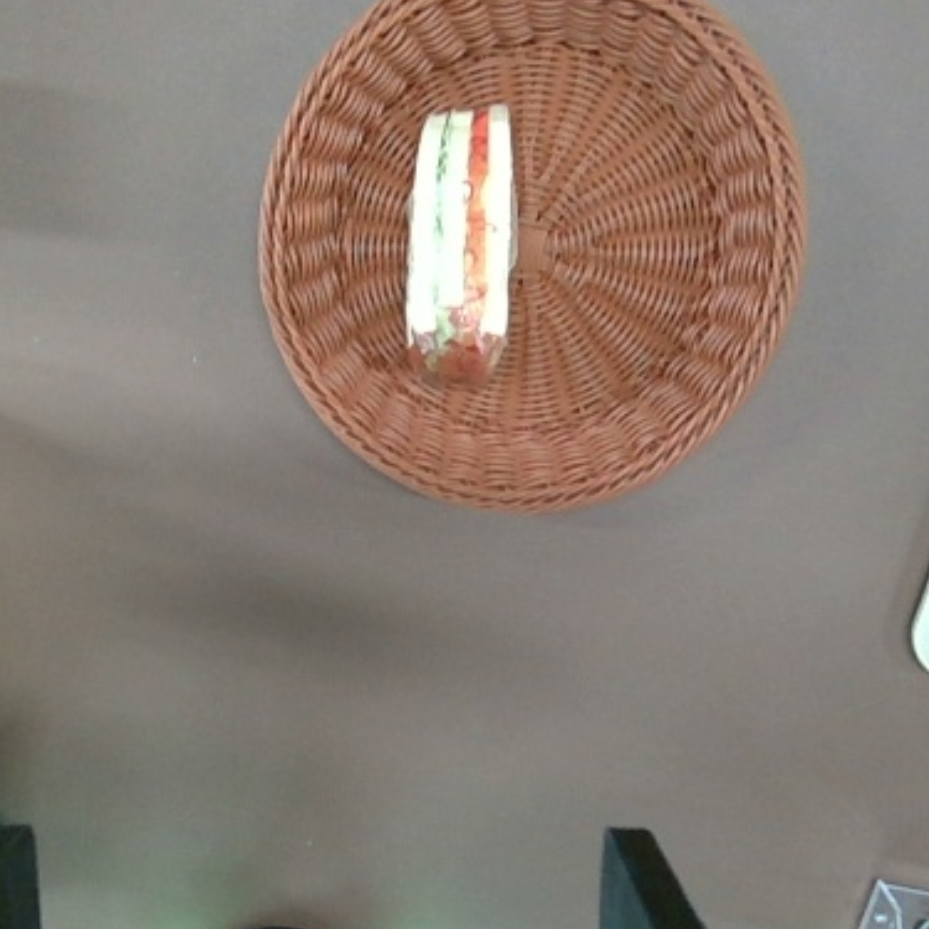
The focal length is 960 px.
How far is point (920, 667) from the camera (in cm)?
62.6
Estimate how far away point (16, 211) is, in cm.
59.2
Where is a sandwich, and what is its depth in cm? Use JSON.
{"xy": [464, 239], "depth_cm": 47.2}
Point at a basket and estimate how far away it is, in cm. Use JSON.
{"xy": [665, 201], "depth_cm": 54.5}
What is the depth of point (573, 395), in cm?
58.3
